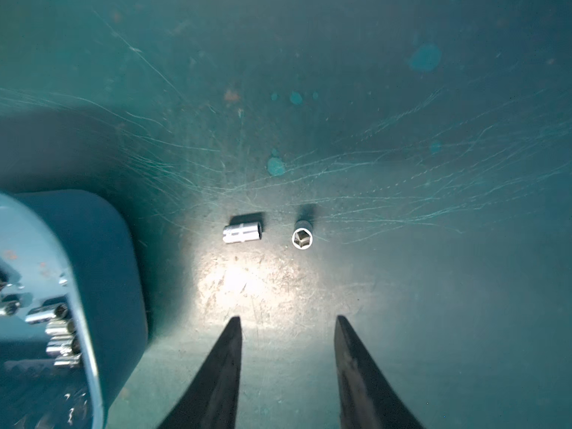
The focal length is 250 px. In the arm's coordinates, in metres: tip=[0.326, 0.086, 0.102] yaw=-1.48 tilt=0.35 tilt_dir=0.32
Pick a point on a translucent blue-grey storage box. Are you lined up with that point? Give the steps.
Translucent blue-grey storage box: pixel (49, 243)
Where the gripper would land: (298, 255)
Gap right in the image ≈ -0.125 m
Gap up in the image ≈ 0.024 m
Image right, in the arm's axes = (cos(yaw), sin(yaw)) = (cos(-1.48), sin(-1.48)) = (0.091, -0.996)
Image up, in the arm's axes = (-sin(yaw), cos(yaw)) = (0.996, 0.091)
Move = gap right · image right + gap up · image up = -0.125 · (0.091, -0.996) + 0.024 · (0.996, 0.091) = (0.013, 0.127) m
New position = tip + move = (0.326, 0.086) + (0.013, 0.127) = (0.339, 0.213) m
Distance to move = √(0.013² + 0.127²) = 0.128 m
Lined up (within 0.02 m)? 0.128 ≥ 0.02, so no
